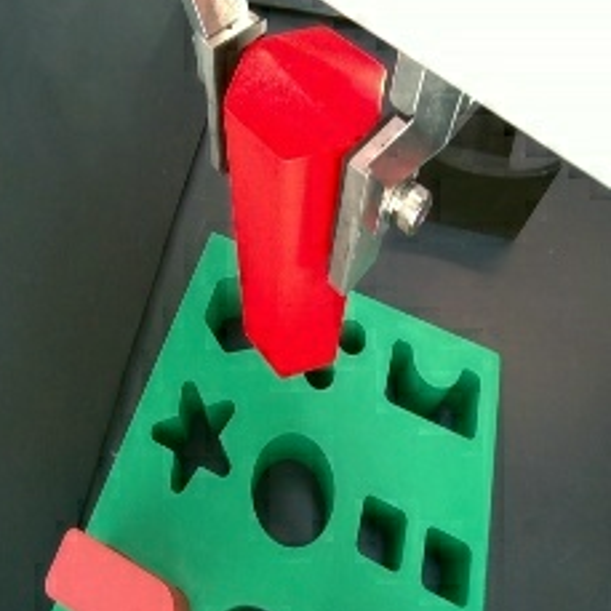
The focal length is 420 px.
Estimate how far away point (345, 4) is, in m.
0.084
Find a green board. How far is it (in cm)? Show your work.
Pixel: (396, 438)
Edges: (142, 403), (487, 548)
Size in the image = √((487 − 142)² + (548 − 403)²) = 374 px
Actual size ≈ 22.8 cm
Depth = focal length × actual size / size in the image = 420 × 22.8 / 374 = 25.6 cm
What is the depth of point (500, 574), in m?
0.288
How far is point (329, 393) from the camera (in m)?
0.289
